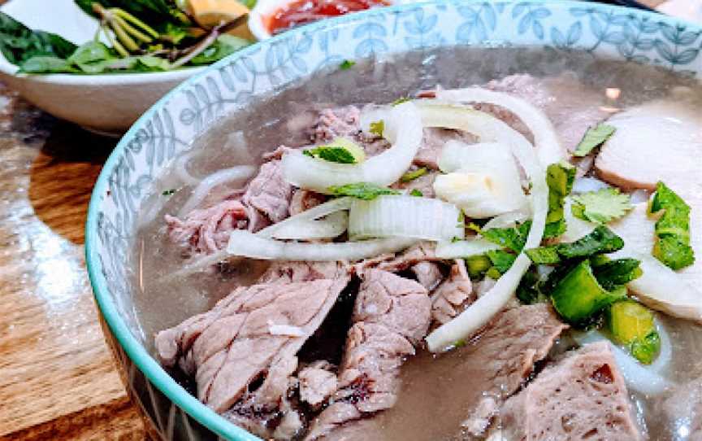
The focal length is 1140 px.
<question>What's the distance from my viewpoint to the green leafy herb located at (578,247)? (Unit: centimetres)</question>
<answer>About 29.9 cm.</answer>
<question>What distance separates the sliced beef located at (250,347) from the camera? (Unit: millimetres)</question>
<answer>About 290 mm.</answer>
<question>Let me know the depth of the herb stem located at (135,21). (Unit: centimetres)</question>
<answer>About 52.5 cm.</answer>
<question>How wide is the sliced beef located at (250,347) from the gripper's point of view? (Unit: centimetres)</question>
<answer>About 3.5 cm.</answer>
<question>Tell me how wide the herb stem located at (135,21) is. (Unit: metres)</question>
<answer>About 0.003 m.</answer>
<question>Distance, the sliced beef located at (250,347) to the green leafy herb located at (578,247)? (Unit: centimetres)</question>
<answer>About 8.9 cm.</answer>
